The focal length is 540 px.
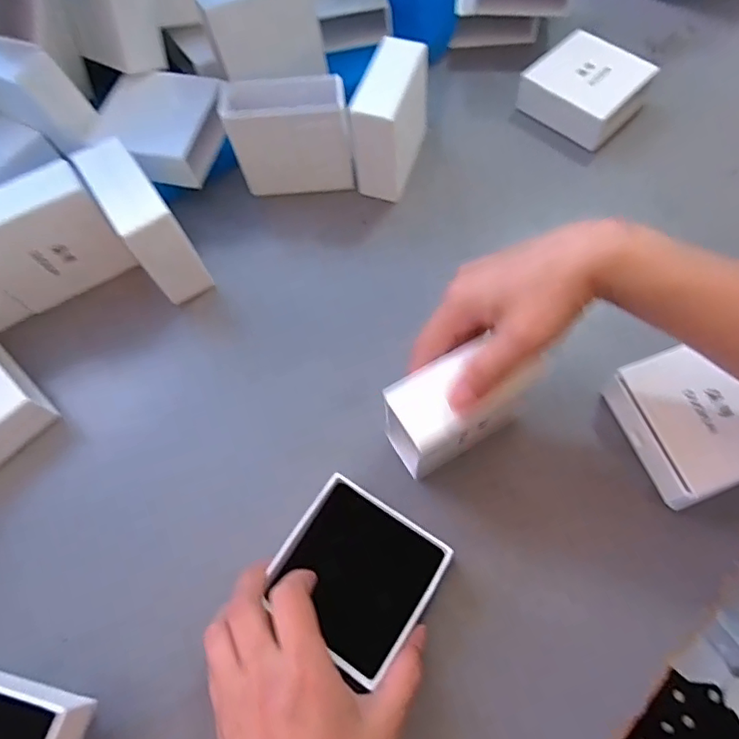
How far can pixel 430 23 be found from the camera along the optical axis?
522 millimetres

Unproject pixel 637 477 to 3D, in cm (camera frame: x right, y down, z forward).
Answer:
(18.7, 7.5, 36.3)

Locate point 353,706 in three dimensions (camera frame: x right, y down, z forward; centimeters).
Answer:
(-0.7, 17.0, 27.9)

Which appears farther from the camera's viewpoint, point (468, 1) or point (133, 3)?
point (468, 1)

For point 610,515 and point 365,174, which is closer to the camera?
point 610,515

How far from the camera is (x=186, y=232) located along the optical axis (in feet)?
1.519

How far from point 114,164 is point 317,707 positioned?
372 mm

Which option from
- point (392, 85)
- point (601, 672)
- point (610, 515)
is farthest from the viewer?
point (392, 85)

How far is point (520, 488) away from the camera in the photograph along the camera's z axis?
376 mm

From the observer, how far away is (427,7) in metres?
0.510

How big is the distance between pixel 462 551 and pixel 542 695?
0.303 feet

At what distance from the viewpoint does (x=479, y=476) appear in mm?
378

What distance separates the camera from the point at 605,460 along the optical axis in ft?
1.227

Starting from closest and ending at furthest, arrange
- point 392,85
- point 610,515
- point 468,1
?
1. point 610,515
2. point 392,85
3. point 468,1

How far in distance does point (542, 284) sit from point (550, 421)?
15.1 centimetres

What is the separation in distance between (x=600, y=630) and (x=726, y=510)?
117mm

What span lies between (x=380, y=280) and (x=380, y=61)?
173 mm

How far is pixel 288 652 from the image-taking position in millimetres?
281

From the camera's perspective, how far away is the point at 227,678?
0.288 m

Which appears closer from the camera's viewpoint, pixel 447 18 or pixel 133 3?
pixel 133 3

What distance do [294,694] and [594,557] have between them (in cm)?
20.7

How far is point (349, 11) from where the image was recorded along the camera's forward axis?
1.658ft

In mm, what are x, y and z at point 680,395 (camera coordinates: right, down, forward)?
(207, 17, 344)
